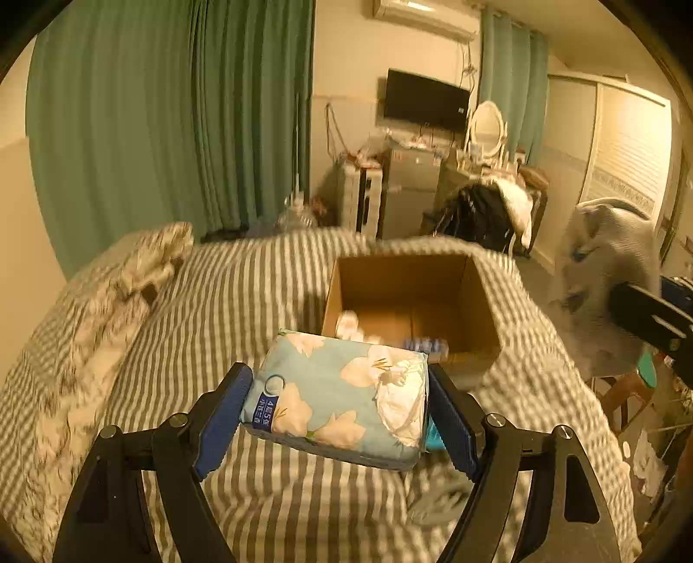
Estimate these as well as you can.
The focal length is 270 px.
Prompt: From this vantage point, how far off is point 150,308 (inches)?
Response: about 17.0 inches

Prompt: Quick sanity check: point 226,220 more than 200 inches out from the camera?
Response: no

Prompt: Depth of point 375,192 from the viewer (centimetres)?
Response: about 172.0 centimetres

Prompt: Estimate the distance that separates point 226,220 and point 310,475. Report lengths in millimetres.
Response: about 2317 millimetres

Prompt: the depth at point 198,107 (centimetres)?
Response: about 146.6 centimetres

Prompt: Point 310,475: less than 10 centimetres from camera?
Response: no

